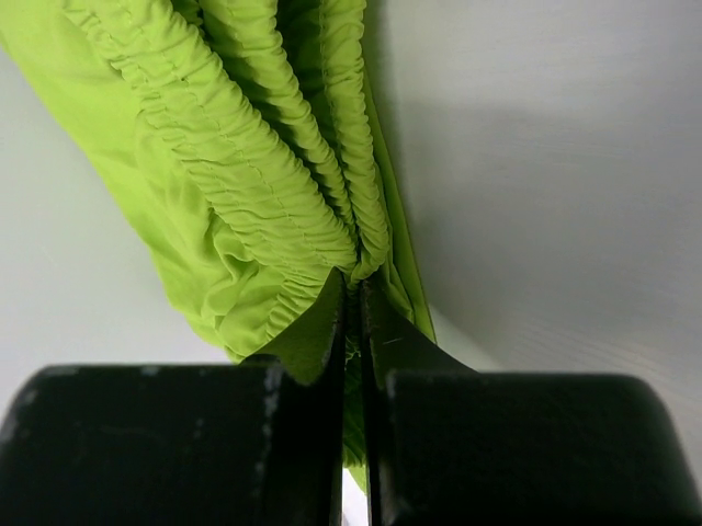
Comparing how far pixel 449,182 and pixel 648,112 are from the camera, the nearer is pixel 648,112.
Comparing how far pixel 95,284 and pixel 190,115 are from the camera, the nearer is pixel 190,115.
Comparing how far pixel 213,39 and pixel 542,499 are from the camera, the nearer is pixel 542,499.
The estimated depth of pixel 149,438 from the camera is 1.3 inches.
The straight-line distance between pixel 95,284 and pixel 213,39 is 9.4 inches.
